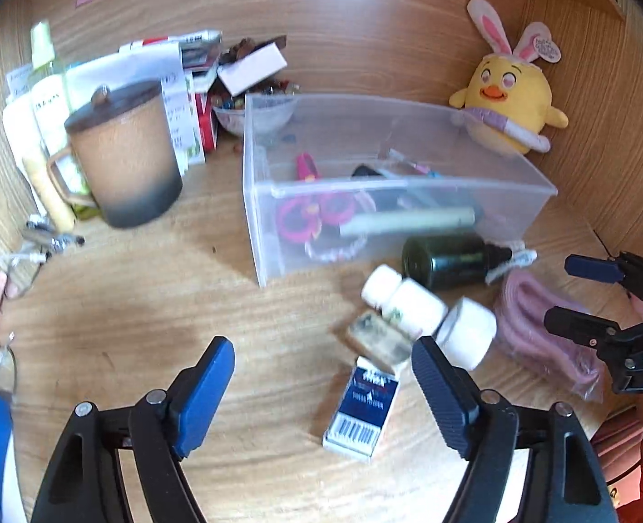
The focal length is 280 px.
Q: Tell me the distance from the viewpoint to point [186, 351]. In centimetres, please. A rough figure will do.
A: 15 centimetres
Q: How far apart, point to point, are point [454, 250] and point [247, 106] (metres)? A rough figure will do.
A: 0.19 metres
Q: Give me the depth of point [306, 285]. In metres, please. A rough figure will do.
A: 0.19 metres
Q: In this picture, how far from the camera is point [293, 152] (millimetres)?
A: 278 millimetres
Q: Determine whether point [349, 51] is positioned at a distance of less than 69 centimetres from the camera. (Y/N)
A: Y
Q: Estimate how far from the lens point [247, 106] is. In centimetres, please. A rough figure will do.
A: 20 centimetres
